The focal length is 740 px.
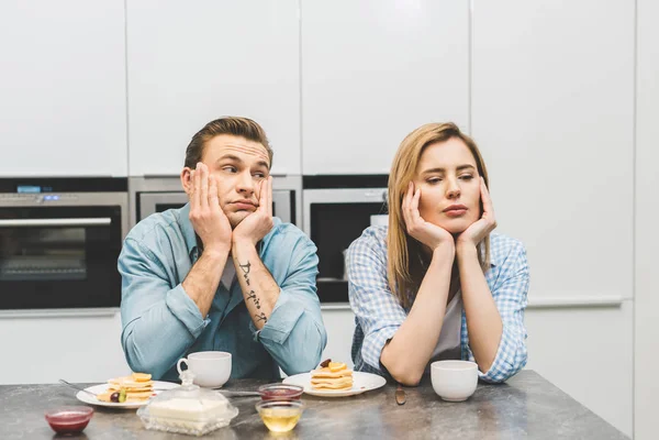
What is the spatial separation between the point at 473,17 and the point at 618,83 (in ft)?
2.31

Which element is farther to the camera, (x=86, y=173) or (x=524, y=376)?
(x=86, y=173)

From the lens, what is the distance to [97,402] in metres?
1.45

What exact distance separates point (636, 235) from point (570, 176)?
1.27 feet

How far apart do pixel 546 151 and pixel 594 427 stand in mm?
2112

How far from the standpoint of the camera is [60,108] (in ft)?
10.2

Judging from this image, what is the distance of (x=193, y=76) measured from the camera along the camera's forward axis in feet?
10.4

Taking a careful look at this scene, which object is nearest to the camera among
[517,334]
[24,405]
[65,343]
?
[24,405]

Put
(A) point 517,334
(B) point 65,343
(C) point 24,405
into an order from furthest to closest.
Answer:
(B) point 65,343, (A) point 517,334, (C) point 24,405

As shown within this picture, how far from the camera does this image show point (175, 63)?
3.15m

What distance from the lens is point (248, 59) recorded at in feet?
10.4

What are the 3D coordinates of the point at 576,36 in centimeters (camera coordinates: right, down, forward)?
(108, -80, 326)

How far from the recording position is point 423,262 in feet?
6.75

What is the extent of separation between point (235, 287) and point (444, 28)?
1.78 meters

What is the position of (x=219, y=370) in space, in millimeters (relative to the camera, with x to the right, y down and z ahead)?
(-233, 316, 1564)

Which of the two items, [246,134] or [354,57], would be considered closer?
[246,134]

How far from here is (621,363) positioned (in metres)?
3.23

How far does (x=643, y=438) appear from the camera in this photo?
3.25 meters

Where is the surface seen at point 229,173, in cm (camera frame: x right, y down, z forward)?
(-27, -13, 199)

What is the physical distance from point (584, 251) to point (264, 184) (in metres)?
1.80

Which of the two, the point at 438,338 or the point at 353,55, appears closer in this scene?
the point at 438,338

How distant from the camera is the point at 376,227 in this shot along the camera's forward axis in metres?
2.08

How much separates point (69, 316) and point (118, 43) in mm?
1160
